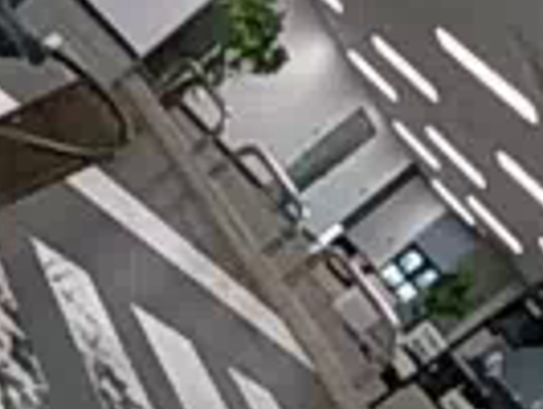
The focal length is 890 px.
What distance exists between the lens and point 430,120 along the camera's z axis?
23.365ft

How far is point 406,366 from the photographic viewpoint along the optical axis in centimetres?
711.5

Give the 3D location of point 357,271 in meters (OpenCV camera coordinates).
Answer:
(0.636, 0.497, 7.071)

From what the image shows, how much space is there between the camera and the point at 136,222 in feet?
16.999

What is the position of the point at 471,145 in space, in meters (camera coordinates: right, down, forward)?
(1.558, -0.488, 7.211)

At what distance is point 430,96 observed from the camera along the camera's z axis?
703.8 cm

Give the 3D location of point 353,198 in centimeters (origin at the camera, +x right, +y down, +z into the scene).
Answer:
(61.0, -6.5, 702.3)

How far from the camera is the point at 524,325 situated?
23.197 feet

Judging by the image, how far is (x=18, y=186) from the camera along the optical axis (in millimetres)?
1961

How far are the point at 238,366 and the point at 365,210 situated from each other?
8.164 ft

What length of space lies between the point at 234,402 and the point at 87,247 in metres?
1.042

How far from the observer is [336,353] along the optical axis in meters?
7.061

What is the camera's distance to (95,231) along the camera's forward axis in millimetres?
4312

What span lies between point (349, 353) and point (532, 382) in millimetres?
1873

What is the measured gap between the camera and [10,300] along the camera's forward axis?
9.201ft
